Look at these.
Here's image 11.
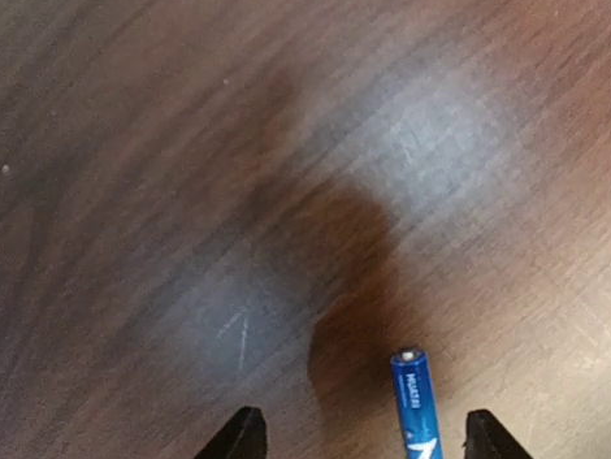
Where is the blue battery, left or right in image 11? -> right
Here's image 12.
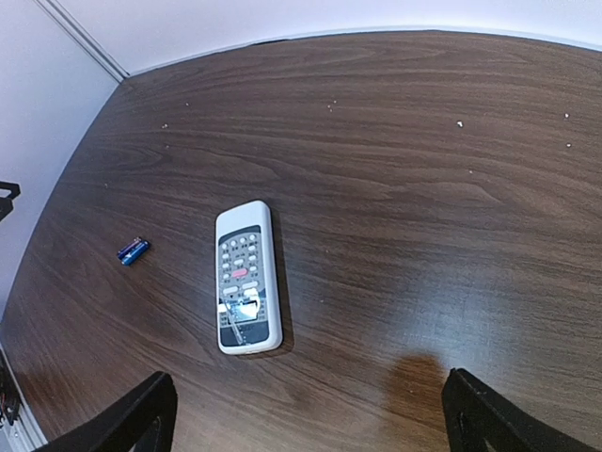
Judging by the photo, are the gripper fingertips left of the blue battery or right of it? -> right
